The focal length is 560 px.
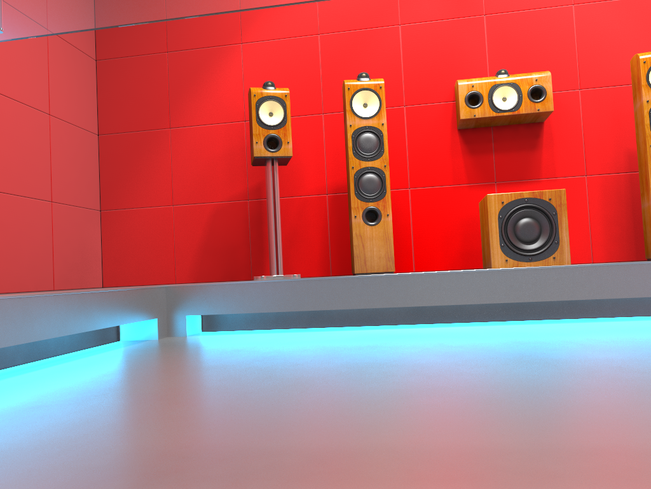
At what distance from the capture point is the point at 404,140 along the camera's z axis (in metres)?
3.39

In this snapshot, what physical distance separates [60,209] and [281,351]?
1.95 metres

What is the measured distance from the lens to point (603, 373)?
134 cm

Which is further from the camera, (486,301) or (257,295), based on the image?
(257,295)

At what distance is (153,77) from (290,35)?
936 millimetres

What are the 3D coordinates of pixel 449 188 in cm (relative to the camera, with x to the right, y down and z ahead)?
(74, -33, 334)

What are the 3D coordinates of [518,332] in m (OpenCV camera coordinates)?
(0.76, 0.35, 2.22)

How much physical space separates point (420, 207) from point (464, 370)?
198 cm

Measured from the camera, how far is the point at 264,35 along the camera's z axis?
3557mm

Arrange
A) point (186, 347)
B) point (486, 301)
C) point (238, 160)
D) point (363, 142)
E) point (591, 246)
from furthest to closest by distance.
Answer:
point (238, 160), point (591, 246), point (363, 142), point (486, 301), point (186, 347)

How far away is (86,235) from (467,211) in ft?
7.66

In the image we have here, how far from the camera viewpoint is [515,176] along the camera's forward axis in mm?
3279

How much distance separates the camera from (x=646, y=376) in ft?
4.19

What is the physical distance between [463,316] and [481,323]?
98 mm

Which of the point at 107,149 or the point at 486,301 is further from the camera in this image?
the point at 107,149

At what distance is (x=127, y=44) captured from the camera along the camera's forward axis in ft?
12.1

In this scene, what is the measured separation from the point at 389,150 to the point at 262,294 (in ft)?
4.20

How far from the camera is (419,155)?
11.1 feet

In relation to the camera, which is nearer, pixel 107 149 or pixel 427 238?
pixel 427 238

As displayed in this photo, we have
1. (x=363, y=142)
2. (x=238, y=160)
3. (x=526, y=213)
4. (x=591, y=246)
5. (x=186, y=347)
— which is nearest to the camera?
(x=186, y=347)

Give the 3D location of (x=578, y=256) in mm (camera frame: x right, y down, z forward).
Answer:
(1440, 67, 3205)

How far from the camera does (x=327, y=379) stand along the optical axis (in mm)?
1432

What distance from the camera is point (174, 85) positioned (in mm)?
3637
